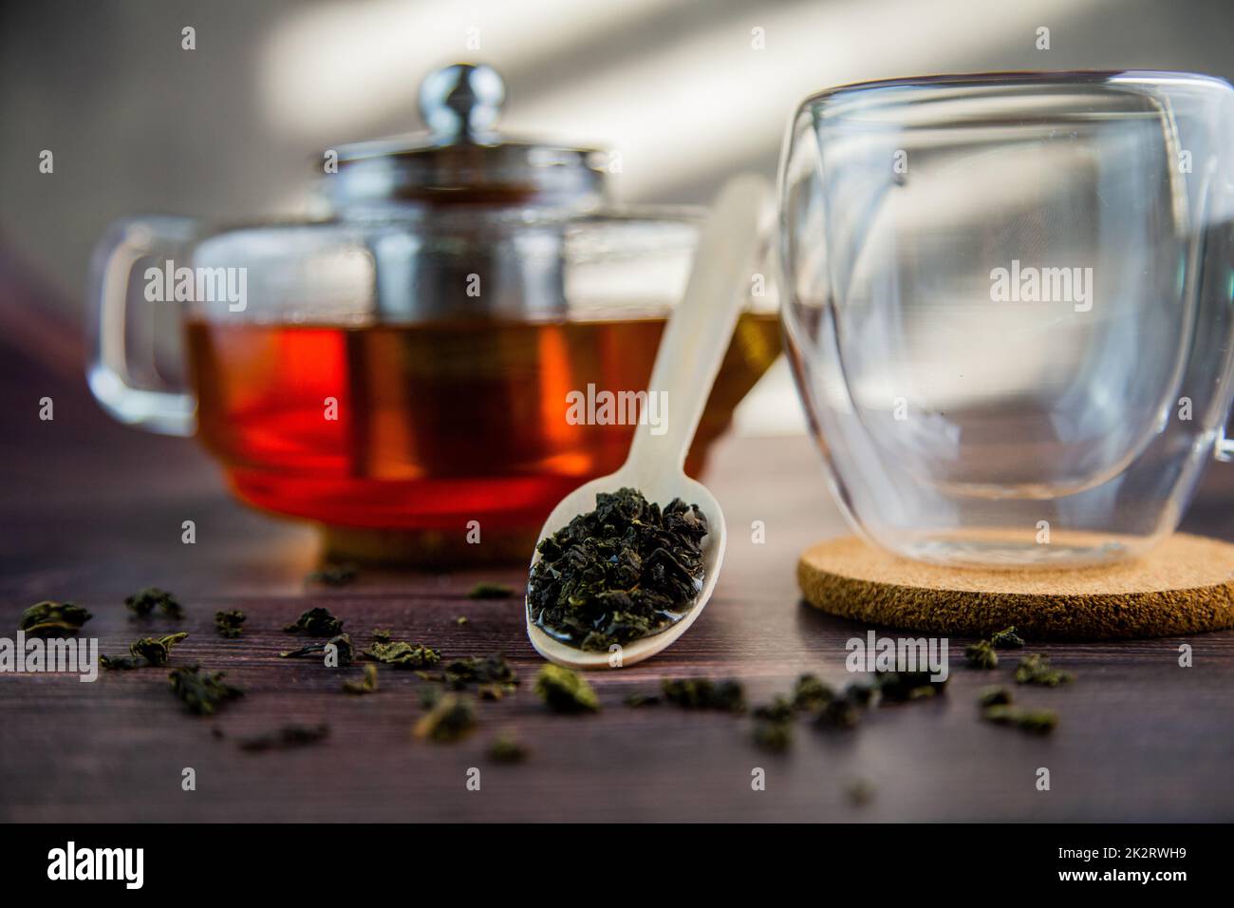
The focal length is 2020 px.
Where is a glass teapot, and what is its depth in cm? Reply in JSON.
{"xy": [414, 336], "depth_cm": 48.6}
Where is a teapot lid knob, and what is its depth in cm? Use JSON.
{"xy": [461, 102], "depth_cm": 51.1}
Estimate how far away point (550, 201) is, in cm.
51.2
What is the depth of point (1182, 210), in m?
0.442
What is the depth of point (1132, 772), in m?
0.364
